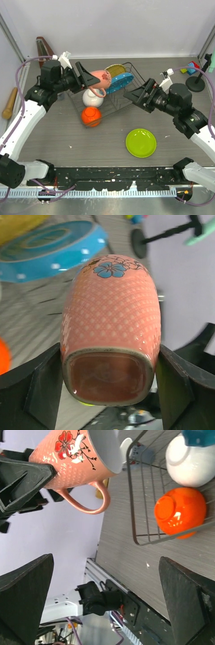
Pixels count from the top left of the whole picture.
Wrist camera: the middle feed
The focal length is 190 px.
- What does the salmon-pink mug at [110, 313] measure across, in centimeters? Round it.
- 6 cm
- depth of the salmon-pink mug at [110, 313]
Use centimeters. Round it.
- 11 cm
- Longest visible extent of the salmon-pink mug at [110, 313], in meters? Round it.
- 0.11 m
